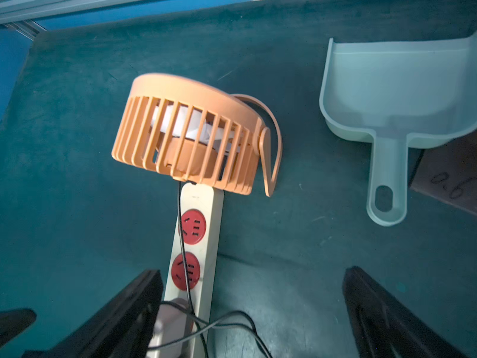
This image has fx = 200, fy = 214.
<question>how much further forward from the jaw tips to the white power strip at <202, 198>
A rough figure will do.</question>
<answer>The white power strip at <202, 198> is 140 millimeters ahead.</answer>
<question>gripper axis vs the white power strip at <202, 198>: inside 50 millimeters? Answer yes or no.</question>
<answer>No.</answer>
